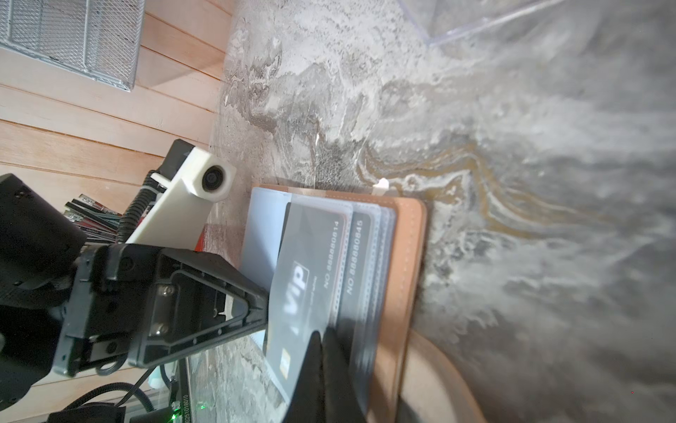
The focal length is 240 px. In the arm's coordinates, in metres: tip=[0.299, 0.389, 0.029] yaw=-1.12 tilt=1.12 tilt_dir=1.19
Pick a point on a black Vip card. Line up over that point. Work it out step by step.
Black Vip card: at (303, 278)
Going straight down, the gripper lands at: (351, 336)
Offset right in the picture ≈ -0.018 m
Offset up in the picture ≈ 0.023 m
Picture right, in the arm's axes = (cos(yaw), sin(yaw)) = (cos(-1.12), sin(-1.12)) = (0.436, -0.900)
Picture up, in the arm's axes = (-sin(yaw), cos(yaw)) = (0.900, 0.436)
Move = offset right * picture right + offset up * picture up = -0.018 * (0.436, -0.900) + 0.023 * (0.900, 0.436) = (0.013, 0.026) m
Goal = tip + move = (0.299, 0.389) + (0.013, 0.026) = (0.312, 0.415) m
Distance to move = sqrt(0.013^2 + 0.026^2) = 0.029 m
Lined up before the move (within 0.02 m)? 0.029 >= 0.02, so no
